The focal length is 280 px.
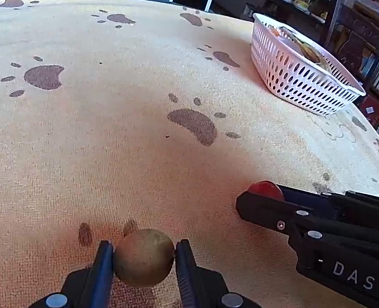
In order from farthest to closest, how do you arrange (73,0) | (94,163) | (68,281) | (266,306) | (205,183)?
(73,0) > (205,183) > (94,163) > (266,306) > (68,281)

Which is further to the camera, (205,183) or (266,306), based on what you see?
(205,183)

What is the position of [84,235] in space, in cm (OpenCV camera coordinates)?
(-5.6, 4.3, 13.5)

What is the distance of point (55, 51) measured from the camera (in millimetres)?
253

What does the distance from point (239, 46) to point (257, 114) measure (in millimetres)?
211

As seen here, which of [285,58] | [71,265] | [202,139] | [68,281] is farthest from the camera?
[285,58]

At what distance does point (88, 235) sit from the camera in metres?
0.136

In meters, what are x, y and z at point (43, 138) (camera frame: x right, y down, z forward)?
(-0.099, -0.012, 0.170)

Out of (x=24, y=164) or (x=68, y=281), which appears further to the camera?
(x=24, y=164)

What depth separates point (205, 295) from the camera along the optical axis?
0.262 ft

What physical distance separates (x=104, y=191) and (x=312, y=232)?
0.118 meters

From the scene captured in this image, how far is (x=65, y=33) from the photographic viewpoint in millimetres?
287

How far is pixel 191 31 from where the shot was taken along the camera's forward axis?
0.417 metres

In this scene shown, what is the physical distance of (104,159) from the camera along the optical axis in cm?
17.7

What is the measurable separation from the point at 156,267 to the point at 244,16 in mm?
3895

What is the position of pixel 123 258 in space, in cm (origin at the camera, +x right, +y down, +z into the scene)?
(-2.7, 4.3, 10.7)

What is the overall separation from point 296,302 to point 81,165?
0.545ft

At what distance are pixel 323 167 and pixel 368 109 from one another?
1882 millimetres

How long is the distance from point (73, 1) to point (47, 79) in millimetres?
244

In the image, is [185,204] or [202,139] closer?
[185,204]

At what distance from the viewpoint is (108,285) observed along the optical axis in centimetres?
9.2

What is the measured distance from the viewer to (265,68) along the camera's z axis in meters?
0.339

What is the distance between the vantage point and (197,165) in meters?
0.206
